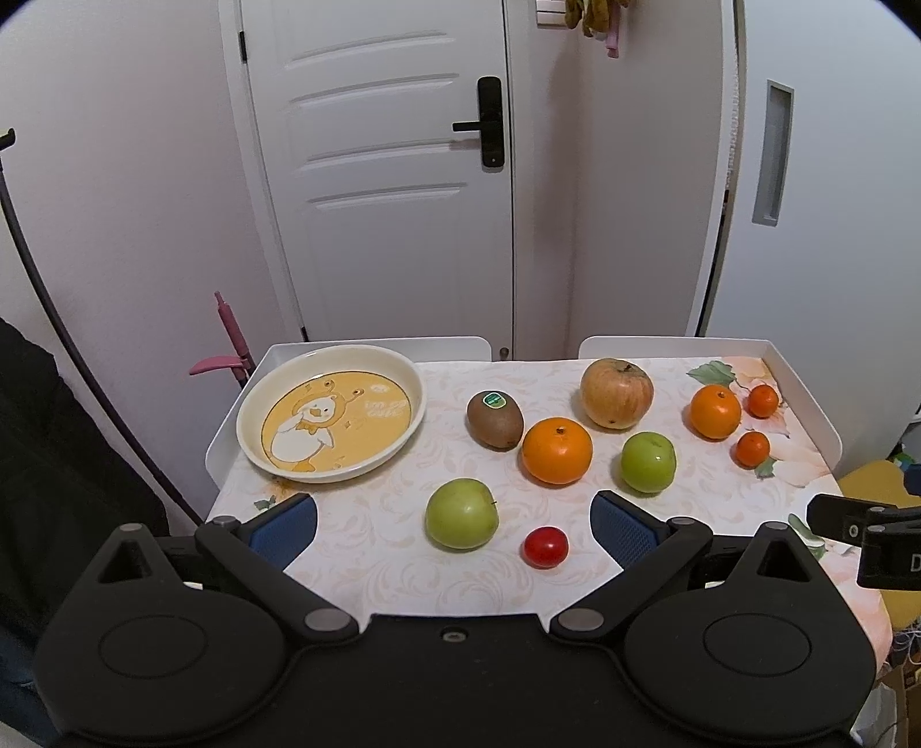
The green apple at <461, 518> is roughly fifty-three millimetres across.
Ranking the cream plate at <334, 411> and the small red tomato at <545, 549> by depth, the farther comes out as the cream plate.
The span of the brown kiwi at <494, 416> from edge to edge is fifty-two millimetres.
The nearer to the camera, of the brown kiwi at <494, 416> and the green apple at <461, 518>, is the green apple.
